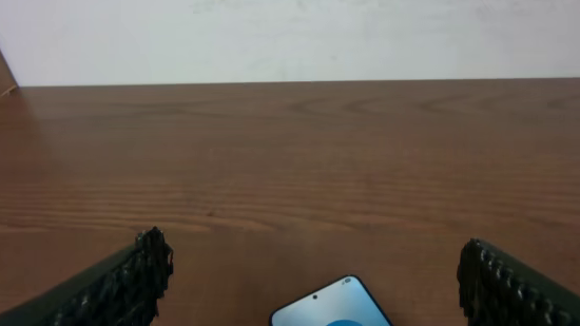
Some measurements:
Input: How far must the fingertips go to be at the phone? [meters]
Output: 0.177m from the fingertips.
